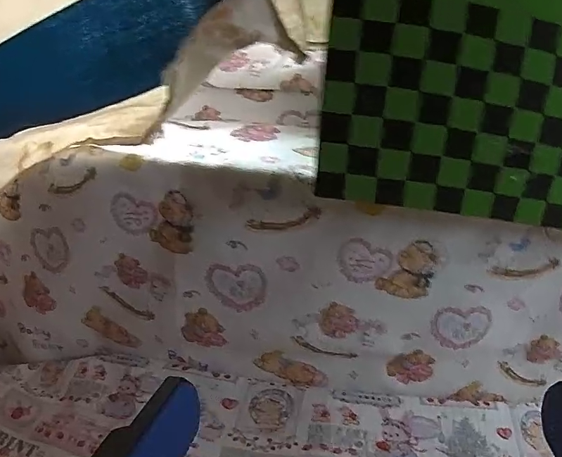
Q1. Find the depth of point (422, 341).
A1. 24 cm

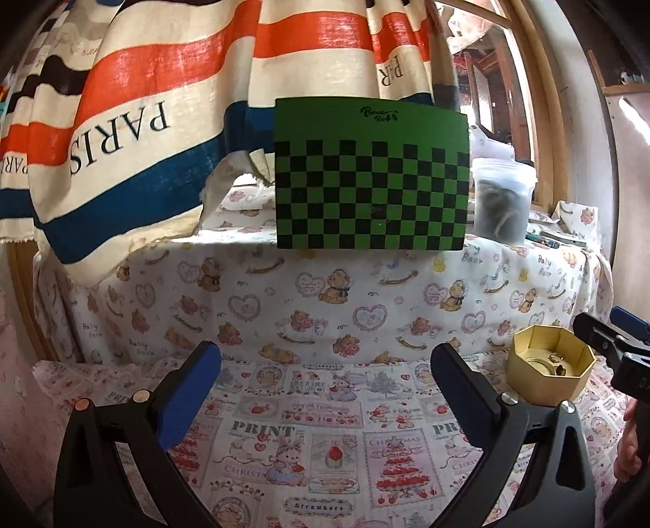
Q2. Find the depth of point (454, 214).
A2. 20 cm

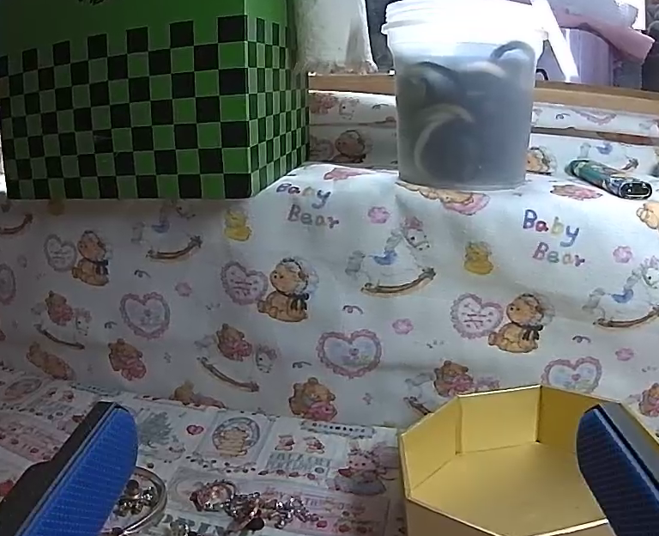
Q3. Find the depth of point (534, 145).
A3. 34 cm

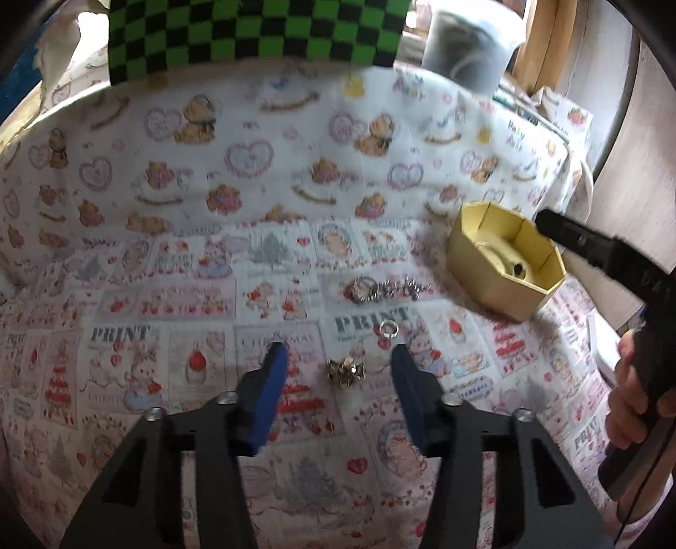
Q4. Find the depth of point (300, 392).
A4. 13 cm

